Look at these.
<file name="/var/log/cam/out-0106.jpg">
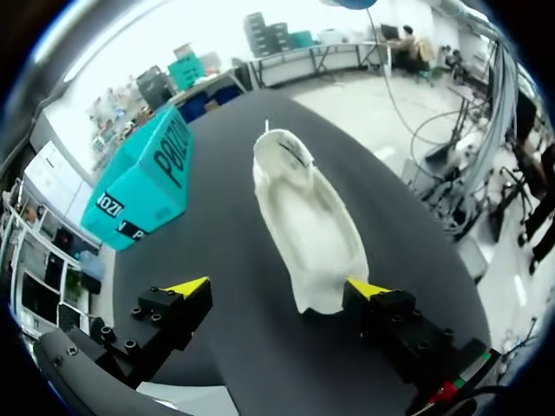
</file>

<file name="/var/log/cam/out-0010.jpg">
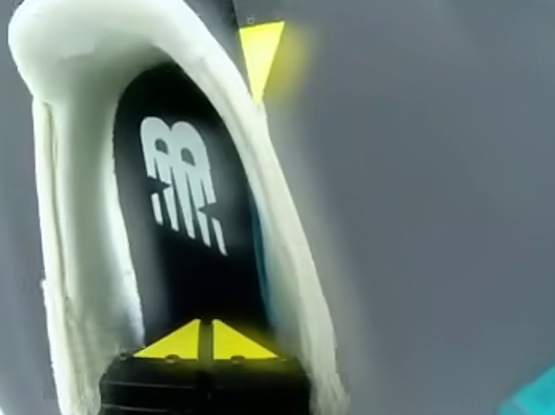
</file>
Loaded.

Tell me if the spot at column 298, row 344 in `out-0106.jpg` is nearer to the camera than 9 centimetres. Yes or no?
no
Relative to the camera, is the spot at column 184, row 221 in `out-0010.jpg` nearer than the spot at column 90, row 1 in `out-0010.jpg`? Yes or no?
no
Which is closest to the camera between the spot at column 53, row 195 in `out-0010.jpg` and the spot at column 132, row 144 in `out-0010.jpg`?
the spot at column 53, row 195 in `out-0010.jpg`
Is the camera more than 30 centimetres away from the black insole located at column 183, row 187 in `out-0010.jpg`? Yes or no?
no
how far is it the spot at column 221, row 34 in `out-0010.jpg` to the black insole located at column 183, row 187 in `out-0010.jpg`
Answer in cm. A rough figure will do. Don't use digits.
ten centimetres
